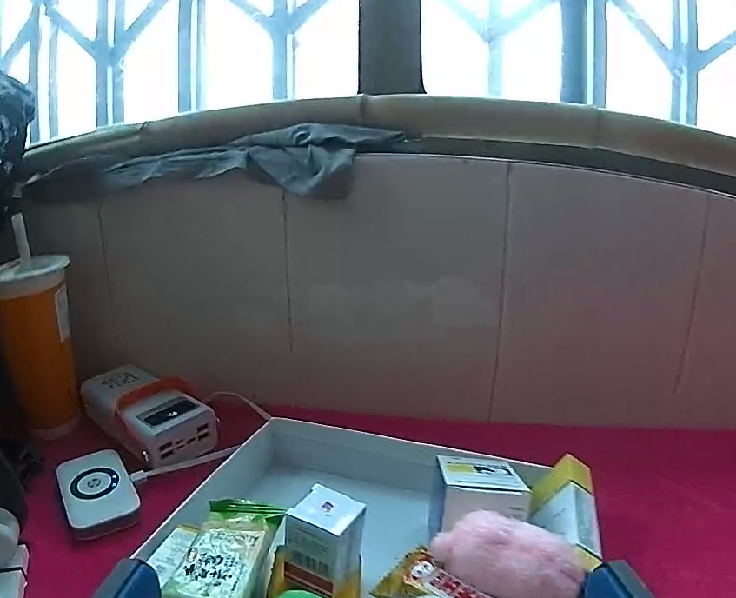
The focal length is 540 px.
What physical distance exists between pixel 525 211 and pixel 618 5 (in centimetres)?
41.3

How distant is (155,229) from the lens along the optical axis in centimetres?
48.7

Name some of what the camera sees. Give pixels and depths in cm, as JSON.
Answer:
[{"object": "green snack packet", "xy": [218, 565], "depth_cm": 23.6}, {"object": "pink fluffy ball", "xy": [509, 561], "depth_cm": 21.6}, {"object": "straw", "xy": [22, 240], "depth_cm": 44.3}, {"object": "tiled wall", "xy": [553, 295], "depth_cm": 46.8}, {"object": "white tray", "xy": [331, 439], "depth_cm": 40.8}]

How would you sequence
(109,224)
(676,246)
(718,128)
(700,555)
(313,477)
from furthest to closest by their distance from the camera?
(718,128)
(109,224)
(676,246)
(313,477)
(700,555)

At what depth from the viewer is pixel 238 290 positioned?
1.629ft

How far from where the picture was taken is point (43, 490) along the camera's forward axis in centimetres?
36.6

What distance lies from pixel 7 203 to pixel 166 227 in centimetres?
19.1

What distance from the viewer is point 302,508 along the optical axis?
10.03 inches

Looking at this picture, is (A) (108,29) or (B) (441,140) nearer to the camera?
(B) (441,140)

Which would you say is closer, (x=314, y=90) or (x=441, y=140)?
(x=441, y=140)

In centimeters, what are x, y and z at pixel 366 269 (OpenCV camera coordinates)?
(-0.2, -2.7, 48.0)

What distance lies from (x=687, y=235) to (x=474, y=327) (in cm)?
22.7

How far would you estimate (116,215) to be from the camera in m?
0.49

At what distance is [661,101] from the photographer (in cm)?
62.0

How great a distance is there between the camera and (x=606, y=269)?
45.6 centimetres

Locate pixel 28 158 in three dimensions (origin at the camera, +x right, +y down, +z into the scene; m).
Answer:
(-0.364, -0.172, 0.486)

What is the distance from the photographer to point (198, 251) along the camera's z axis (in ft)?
1.60

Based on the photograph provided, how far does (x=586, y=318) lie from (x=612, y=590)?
0.42 metres
